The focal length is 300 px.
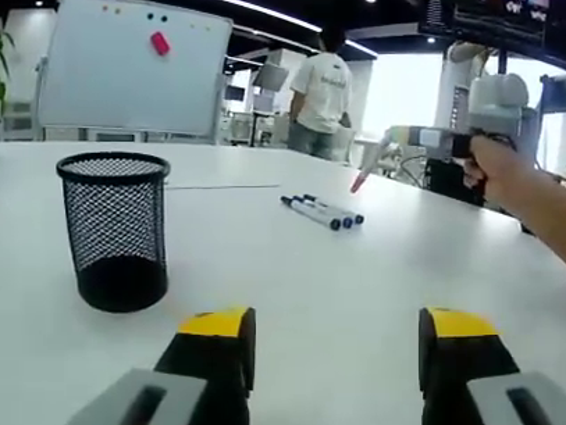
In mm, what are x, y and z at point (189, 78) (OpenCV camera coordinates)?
(-463, -615, 1245)

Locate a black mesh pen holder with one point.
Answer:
(116, 231)

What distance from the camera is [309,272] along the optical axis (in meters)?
0.285

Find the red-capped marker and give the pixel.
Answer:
(358,179)

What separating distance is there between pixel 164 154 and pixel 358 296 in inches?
28.92

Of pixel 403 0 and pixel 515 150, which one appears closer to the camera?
pixel 515 150

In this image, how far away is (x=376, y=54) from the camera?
502.0 centimetres

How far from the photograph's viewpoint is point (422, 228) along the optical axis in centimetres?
45.4

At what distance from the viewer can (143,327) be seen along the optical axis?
17.8cm

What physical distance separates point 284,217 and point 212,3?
194.60 inches

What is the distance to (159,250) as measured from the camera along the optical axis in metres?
0.201

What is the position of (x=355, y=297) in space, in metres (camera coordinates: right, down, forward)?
(0.061, 0.076, 0.247)

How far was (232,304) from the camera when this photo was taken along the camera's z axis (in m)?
0.223

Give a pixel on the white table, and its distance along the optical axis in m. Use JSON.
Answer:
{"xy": [326, 290], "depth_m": 0.255}

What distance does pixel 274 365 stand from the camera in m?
0.166

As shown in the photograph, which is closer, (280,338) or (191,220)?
(280,338)

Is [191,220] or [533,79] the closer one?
[191,220]

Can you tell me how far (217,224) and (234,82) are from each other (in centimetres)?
621.6

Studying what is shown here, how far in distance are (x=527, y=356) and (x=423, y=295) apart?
0.122 metres

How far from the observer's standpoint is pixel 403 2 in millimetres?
3173
